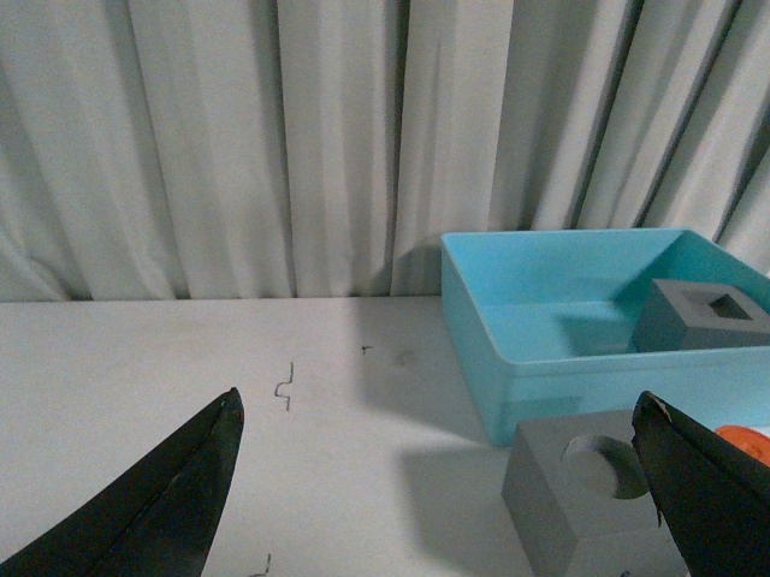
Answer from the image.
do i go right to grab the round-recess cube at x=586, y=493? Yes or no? Yes
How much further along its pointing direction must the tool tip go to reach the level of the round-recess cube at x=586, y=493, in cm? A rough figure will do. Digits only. 11
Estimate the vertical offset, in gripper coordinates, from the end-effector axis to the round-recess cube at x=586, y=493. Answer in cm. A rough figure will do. 17 down
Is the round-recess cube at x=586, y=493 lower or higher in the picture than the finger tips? Lower
